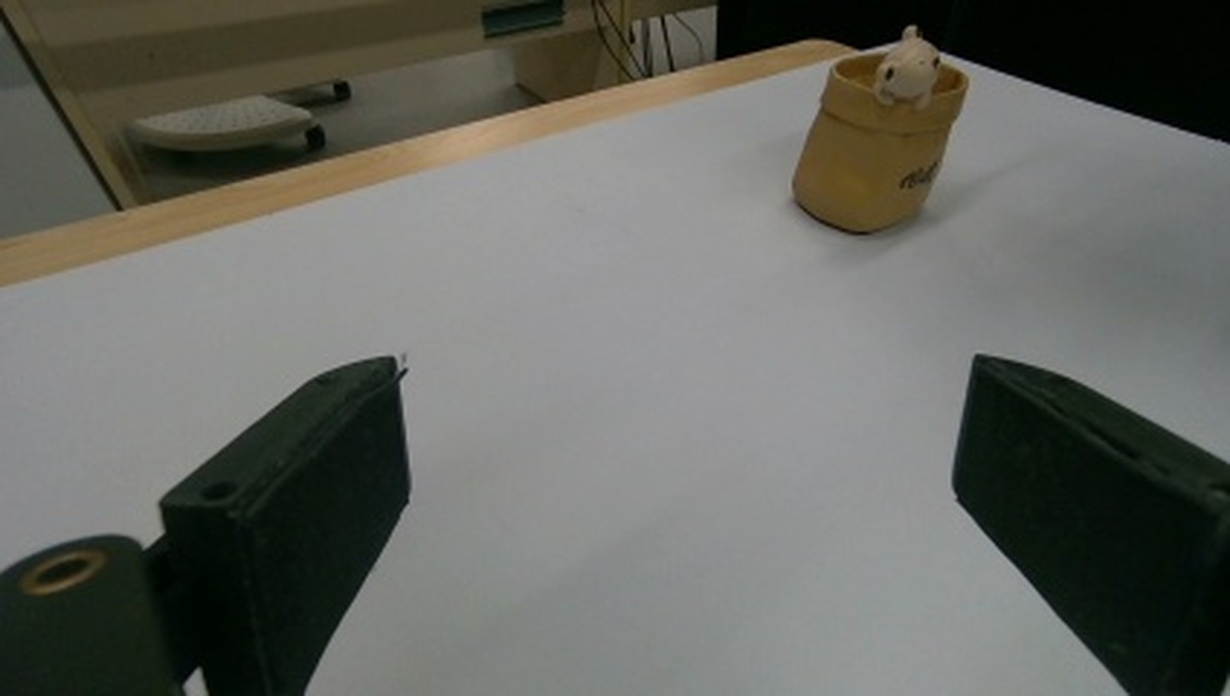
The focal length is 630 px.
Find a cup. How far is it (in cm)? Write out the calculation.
Position in the image: (877, 140)
Edge pixels: (816, 118), (938, 163)
Apparent size = √((938 − 816)² + (163 − 118)²) = 130 px
Actual size ≈ 7.1 cm
Depth = focal length × actual size / apparent size = 630 × 7.1 / 130 = 34.4 cm
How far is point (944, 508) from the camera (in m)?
0.225
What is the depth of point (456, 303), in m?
0.307
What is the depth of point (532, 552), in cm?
21.0
